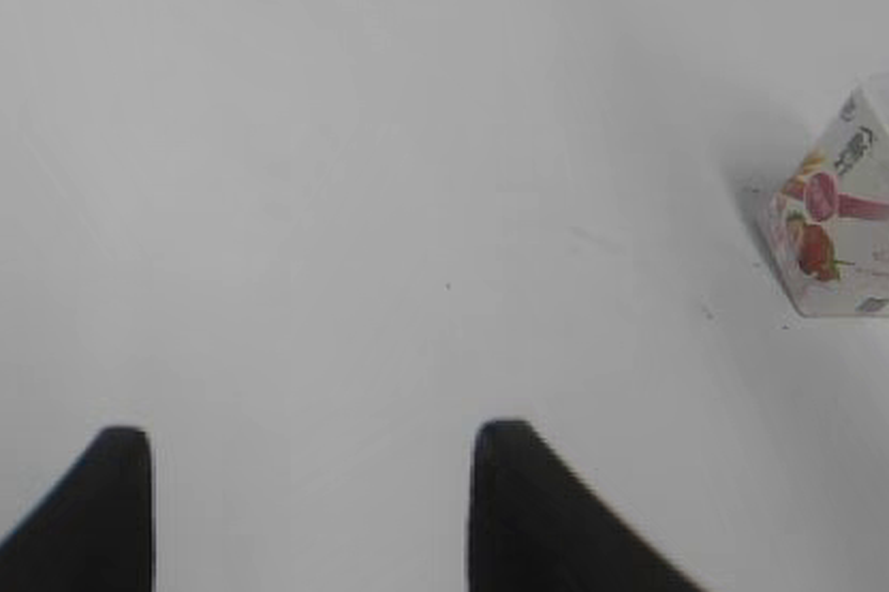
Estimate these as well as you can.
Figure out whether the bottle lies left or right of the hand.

right

